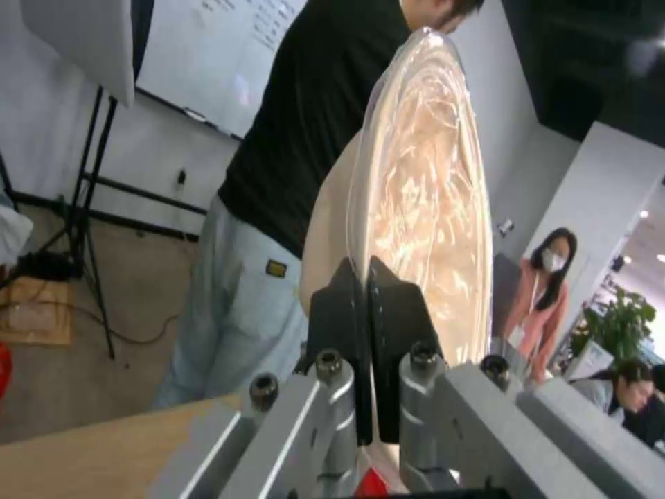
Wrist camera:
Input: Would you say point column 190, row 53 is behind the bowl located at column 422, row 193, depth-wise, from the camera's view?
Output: Yep
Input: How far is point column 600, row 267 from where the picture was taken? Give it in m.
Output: Approximately 3.88 m
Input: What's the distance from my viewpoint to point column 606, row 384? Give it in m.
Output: Approximately 1.87 m
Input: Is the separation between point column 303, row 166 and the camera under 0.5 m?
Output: Nope
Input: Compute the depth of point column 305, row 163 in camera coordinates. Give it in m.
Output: Approximately 0.76 m
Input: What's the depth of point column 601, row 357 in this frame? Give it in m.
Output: Approximately 3.33 m
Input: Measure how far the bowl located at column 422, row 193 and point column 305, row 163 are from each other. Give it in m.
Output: Approximately 0.56 m
